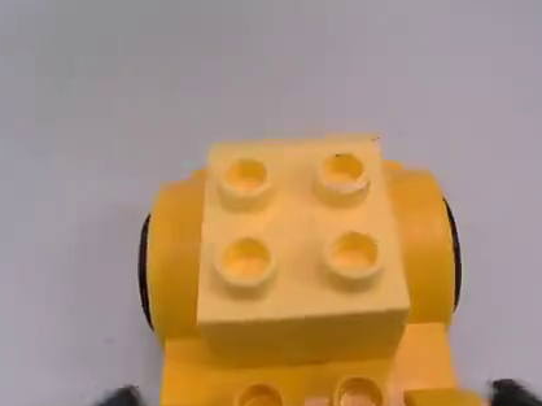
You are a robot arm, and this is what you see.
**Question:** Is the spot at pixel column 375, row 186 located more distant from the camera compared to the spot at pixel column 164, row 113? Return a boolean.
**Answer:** false

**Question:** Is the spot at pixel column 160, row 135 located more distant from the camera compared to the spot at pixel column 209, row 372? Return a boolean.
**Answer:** true

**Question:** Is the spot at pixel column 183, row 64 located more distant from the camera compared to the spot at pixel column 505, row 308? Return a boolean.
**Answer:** true

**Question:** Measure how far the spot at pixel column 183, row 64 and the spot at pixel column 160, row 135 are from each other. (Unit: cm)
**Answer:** About 3.3cm, straight-line.

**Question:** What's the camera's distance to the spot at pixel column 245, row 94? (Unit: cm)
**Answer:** The spot at pixel column 245, row 94 sits about 16.3cm away.

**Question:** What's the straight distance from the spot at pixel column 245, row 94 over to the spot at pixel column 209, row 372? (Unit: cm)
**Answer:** I'd say 9.9cm.

